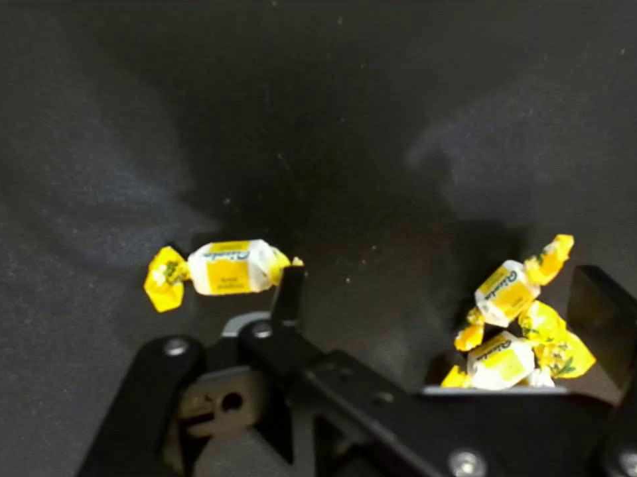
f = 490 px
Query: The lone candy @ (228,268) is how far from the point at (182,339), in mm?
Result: 46 millimetres.
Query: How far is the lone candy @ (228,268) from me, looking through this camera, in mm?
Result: 156 millimetres.
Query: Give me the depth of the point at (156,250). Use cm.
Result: 16.8 centimetres.
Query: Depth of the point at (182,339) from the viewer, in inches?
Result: 4.4 inches.
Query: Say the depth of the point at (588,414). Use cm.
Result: 8.7 centimetres.
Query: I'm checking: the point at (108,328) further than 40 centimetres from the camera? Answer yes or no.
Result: No.
